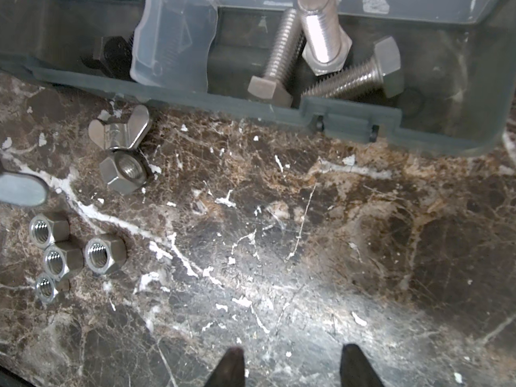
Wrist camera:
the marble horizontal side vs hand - Right
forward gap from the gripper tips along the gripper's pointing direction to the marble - 2 inches
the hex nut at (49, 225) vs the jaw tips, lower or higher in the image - Higher
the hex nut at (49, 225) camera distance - 8 inches
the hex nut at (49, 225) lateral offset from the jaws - 7 inches left
